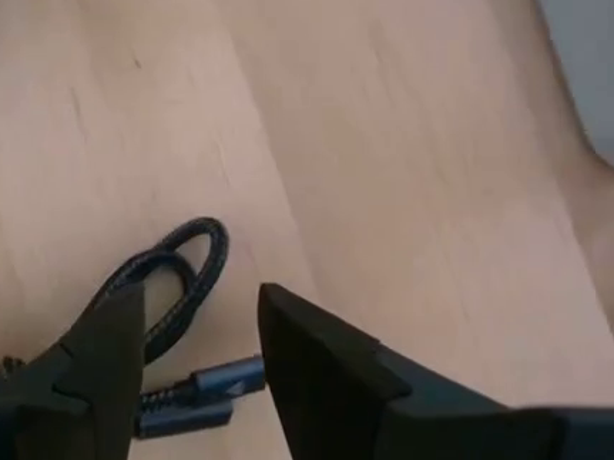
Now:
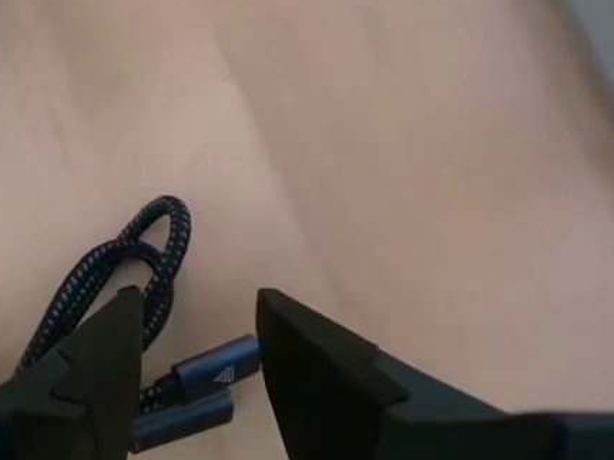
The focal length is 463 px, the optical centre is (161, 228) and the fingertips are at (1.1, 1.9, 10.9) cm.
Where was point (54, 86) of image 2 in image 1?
[78, 66]
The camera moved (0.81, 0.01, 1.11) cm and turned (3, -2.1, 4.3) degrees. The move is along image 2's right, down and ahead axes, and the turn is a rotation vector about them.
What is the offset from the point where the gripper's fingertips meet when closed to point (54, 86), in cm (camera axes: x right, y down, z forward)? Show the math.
Match in image 1: (78, 66)
Lens distortion: small
Without the rotation = (78, 66) rotated by (-3, 2.1, -4.3) degrees = (86, 99)
Disparity in x = 86 - 54 = 32 px
Pixels from centre = 86 - 161 = -75 px
Depth = (focal length * move right - pixels from centre * move ahead) / disparity = (463 * 0.81 - (-75) * 1.11) / 32 = (375.03 - (-83.25)) / 32 = 458.28 / 32 = 14.3 cm
Right of the camera = (x - centre x) * depth / focal length = (54 - 161) * 14.3 / 463 = -3.3 cm
Down from the camera = (y - centre y) * depth / focal length = (86 - 228) * 14.3 / 463 = -4.4 cm
From the fingertips = (right, down, depth) - fingertips = (-3.3, -4.4, 14.3) - (1.1, 1.9, 10.9) = (-4.4, -6.3, 3.4) cm
Between the fingers? no
